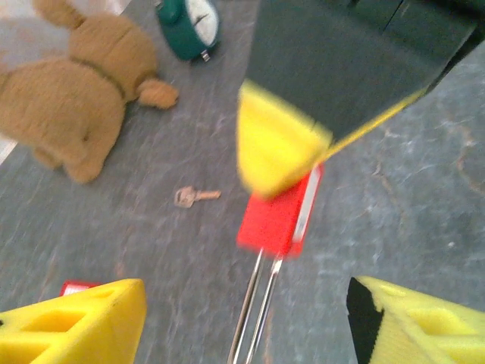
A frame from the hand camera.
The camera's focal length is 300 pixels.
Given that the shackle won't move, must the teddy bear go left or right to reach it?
right

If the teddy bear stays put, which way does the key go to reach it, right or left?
left

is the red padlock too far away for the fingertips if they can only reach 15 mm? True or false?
True

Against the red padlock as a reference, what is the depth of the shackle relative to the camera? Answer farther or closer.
farther

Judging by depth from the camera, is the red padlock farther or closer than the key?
closer

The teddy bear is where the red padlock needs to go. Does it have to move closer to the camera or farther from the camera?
farther

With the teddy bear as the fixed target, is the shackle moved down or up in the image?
up

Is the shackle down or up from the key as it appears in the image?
down

